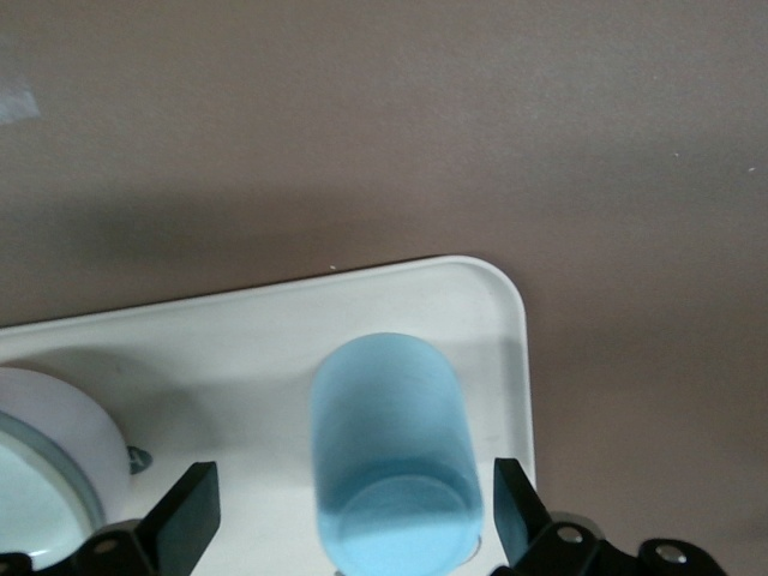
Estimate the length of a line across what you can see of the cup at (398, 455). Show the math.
Actual size ~ 5.9 cm
Edge pixels: (313, 462), (472, 450)
Apparent size = sqrt((472 - 313)**2 + (462 - 450)**2) = 159 px
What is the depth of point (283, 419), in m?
0.230
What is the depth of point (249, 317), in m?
0.214
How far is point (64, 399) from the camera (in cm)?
19.6
